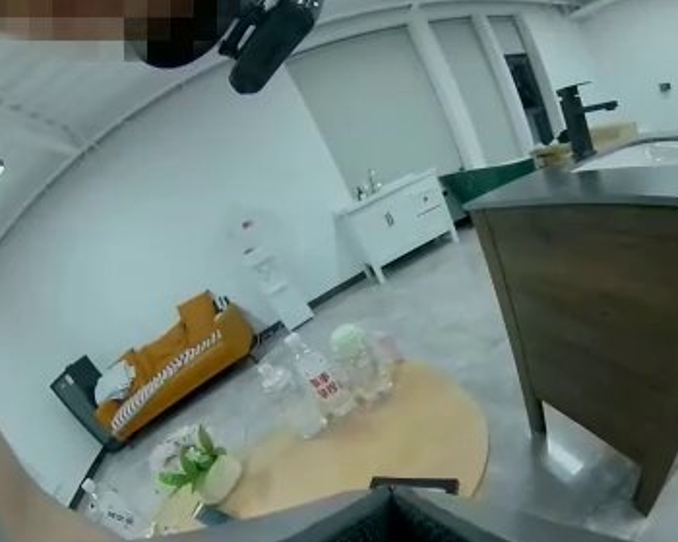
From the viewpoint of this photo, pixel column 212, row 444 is 2.0 feet away.
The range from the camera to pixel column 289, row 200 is 10.1 feet.
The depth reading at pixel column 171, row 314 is 9.7 feet.
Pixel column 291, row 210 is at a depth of 10.1 feet.
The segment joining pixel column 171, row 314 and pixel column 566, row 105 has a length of 11.2 feet.
